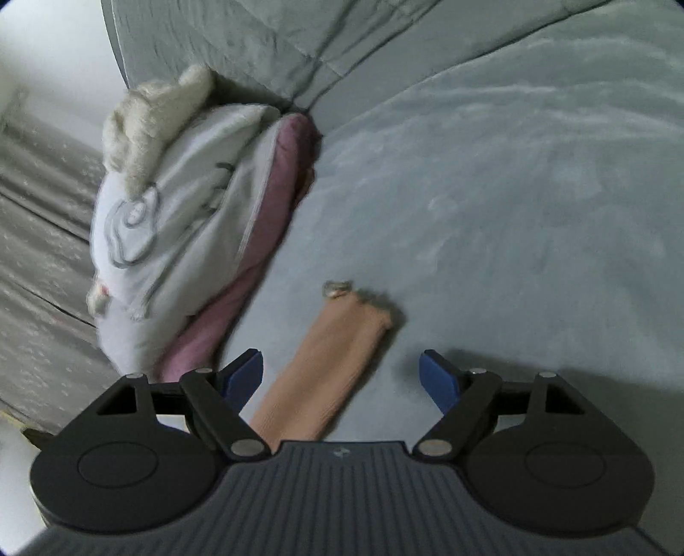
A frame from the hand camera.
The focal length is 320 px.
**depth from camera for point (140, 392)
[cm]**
In camera coordinates, point (140, 392) has a depth of 7.0 centimeters.

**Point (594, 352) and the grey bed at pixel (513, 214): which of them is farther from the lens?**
Of point (594, 352) and the grey bed at pixel (513, 214), the camera is farther from the grey bed at pixel (513, 214).

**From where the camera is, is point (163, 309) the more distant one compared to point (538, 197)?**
Yes

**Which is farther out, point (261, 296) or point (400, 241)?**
Of point (261, 296) and point (400, 241), the more distant from the viewpoint is point (261, 296).

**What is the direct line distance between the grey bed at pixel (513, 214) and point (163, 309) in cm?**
Measured point to point, the grey bed at pixel (513, 214) and point (163, 309) are 42.5 centimeters apart.

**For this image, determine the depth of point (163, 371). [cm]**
From the lens, point (163, 371) is about 43.5 centimeters away.

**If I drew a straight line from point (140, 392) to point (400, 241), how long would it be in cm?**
The direct distance between point (140, 392) and point (400, 241) works out to 17.4 centimeters.

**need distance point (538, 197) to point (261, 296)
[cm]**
Straight-line distance, point (538, 197) to point (261, 296): 34.0 centimeters.

